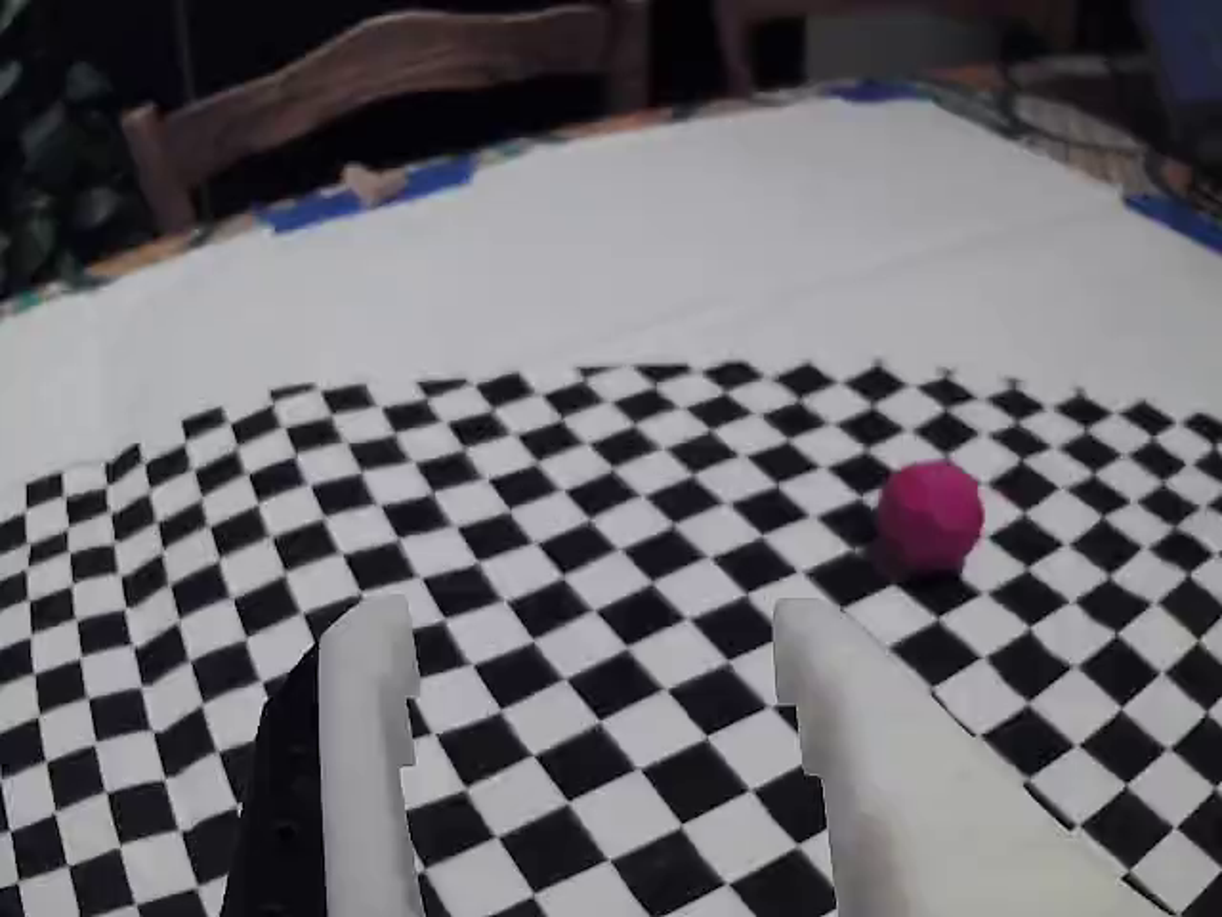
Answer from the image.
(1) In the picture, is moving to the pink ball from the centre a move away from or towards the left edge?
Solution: away from
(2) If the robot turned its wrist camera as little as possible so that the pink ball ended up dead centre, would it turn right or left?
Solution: right
